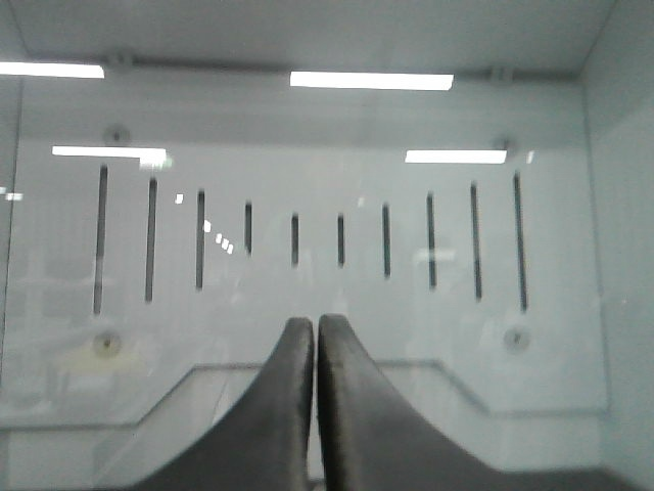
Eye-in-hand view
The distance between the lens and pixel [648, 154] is 0.97 metres.
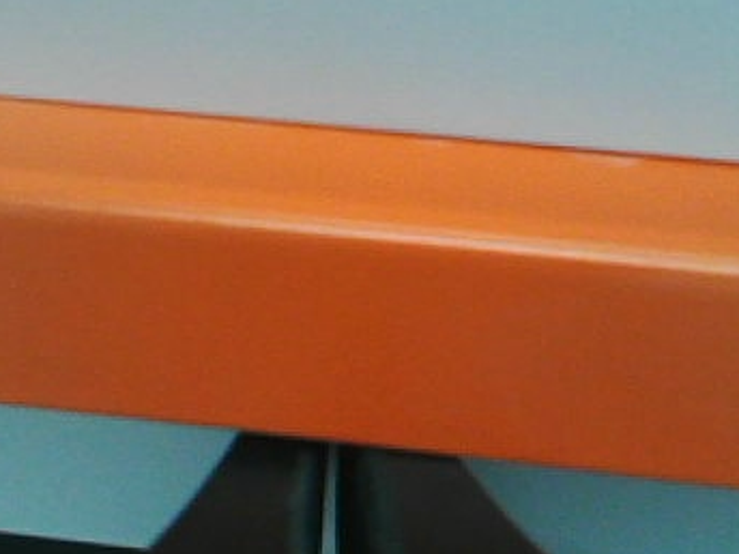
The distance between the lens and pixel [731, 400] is 0.09 metres.
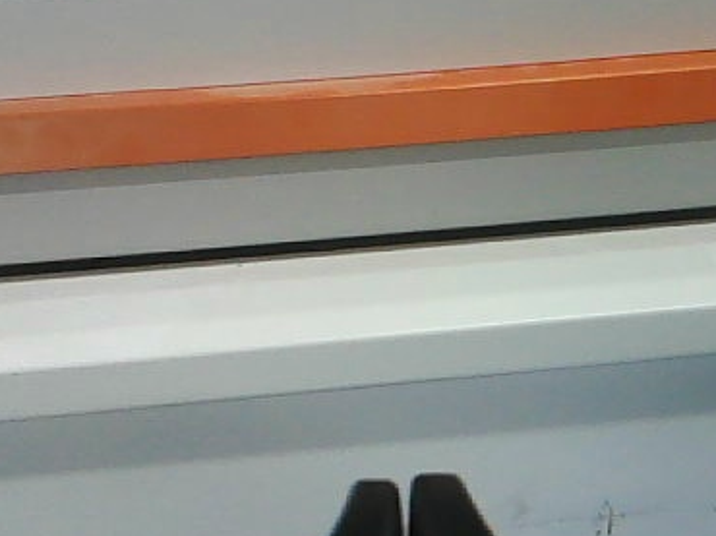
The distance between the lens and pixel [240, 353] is 0.33 metres.
